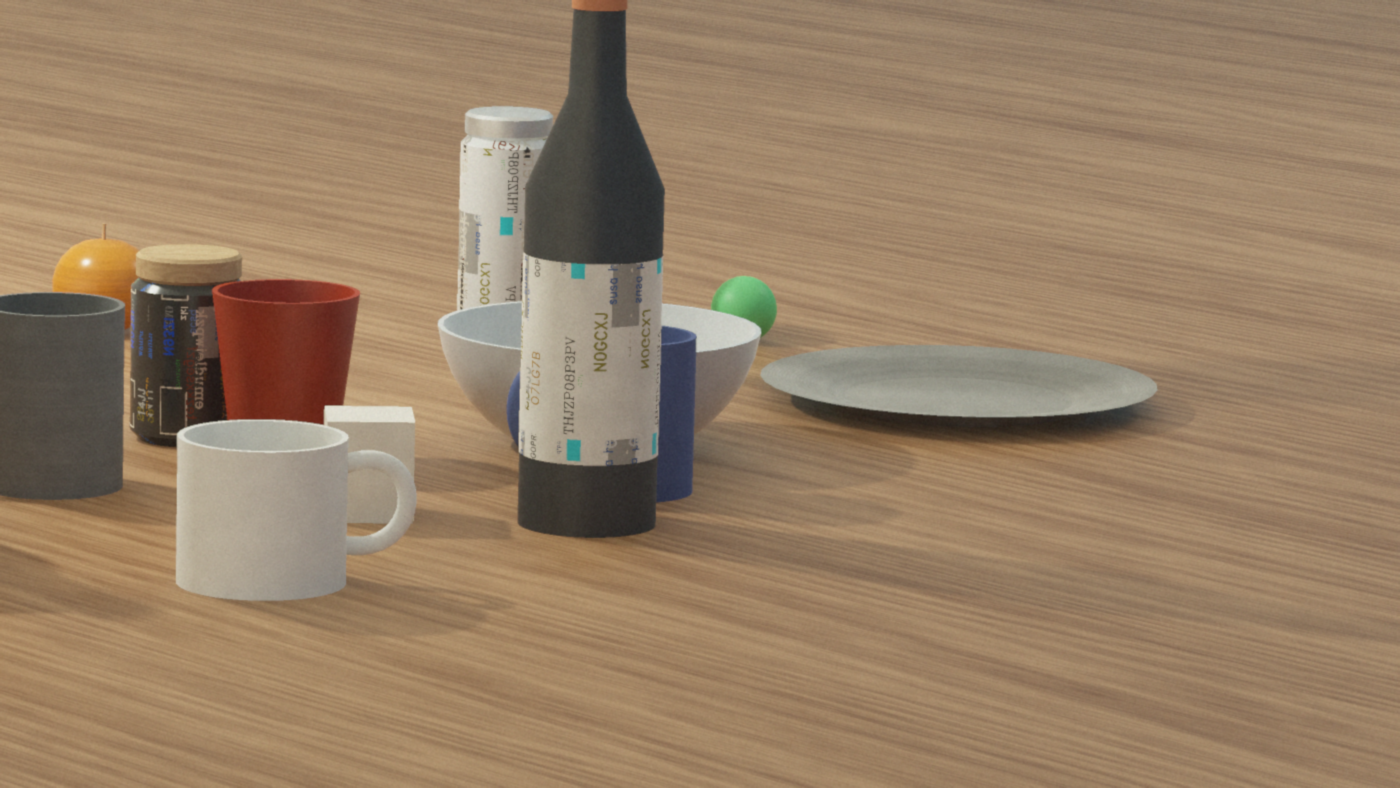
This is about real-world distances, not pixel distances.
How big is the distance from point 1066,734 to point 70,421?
2.333 feet

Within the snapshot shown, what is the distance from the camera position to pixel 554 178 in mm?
3128

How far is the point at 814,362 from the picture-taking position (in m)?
3.628

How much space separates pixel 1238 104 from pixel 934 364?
1.403m

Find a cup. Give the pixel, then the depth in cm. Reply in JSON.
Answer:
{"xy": [284, 347], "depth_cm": 329.4}

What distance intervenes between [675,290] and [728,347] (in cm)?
62.3

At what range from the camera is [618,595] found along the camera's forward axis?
3.013 meters

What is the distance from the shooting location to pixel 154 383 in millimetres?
3360

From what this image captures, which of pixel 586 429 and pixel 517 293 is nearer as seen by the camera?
pixel 586 429

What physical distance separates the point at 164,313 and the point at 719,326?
33.6 centimetres

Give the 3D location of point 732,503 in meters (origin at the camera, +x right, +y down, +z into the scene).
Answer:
(0.018, 0.061, 3.255)

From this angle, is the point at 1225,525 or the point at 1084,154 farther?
the point at 1084,154

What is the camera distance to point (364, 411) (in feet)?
10.475

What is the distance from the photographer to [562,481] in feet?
10.331

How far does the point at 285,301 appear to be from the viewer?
11.043ft

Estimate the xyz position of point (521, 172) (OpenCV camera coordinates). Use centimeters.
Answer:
(-11.4, -14.1, 370.6)

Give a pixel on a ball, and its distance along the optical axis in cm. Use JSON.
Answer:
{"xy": [747, 301], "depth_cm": 374.6}

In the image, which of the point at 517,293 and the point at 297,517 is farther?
the point at 517,293

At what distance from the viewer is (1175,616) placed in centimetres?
300.1
